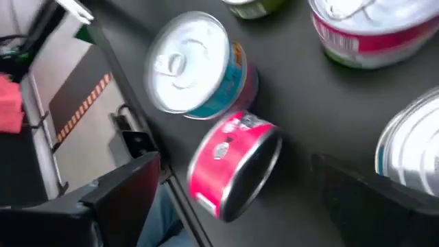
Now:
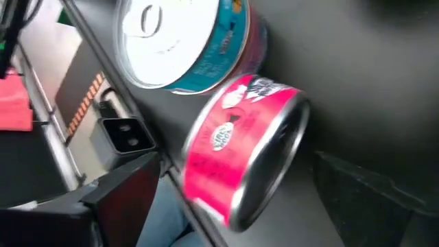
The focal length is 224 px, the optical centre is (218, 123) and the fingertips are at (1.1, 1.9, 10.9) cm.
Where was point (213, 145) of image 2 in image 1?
[214, 156]
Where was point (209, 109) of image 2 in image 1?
[214, 132]
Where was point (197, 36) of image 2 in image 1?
[209, 81]
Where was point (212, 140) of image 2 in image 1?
[214, 152]
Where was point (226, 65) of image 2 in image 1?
[228, 102]
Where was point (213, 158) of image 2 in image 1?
[213, 165]
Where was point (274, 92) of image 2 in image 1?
[256, 126]
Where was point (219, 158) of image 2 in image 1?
[217, 165]
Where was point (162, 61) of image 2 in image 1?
[182, 94]
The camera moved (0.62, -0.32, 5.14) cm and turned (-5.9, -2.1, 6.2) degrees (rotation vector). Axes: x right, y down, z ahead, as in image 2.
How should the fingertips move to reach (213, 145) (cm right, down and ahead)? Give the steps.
In image 1: (214, 156)
Lens distortion: small, but the point shifts too little to triangulate reliably
Estimated depth: about 9.8 cm
Right of the camera = (x - centre x) * depth / focal length = (213 - 218) * 9.8 / 224 = -0.2 cm
Down from the camera = (y - centre y) * depth / focal length = (145 - 123) * 9.8 / 224 = 1.0 cm
Offset = (right, down, depth) - fingertips = (-0.2, 1.0, 9.8) - (1.1, 1.9, 10.9) = (-1.3, -0.9, -1.1) cm
Between the fingers? maybe
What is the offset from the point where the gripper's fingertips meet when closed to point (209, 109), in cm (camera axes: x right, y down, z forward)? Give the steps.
In image 1: (214, 132)
Lens distortion: small
With the camera's turn undone = (214, 132) rotated by (5.9, 2.1, -6.2) degrees = (222, 109)
Parallax in x = 222 - 209 = 13 px
Pixels from centre = 222 - 218 = 4 px
Depth = (focal length * move right - pixels from centre * move ahead) / parallax = (224 * 0.62 - 4 * 5.14) / 13 = (138.88 - 20.56) / 13 = 118.32 / 13 = 9.1 cm
Right of the camera = (x - centre x) * depth / focal length = (209 - 218) * 9.1 / 224 = -0.4 cm
Down from the camera = (y - centre y) * depth / focal length = (109 - 123) * 9.1 / 224 = -0.6 cm
Offset = (right, down, depth) - fingertips = (-0.4, -0.6, 9.1) - (1.1, 1.9, 10.9) = (-1.5, -2.5, -1.8) cm
Between the fingers? no
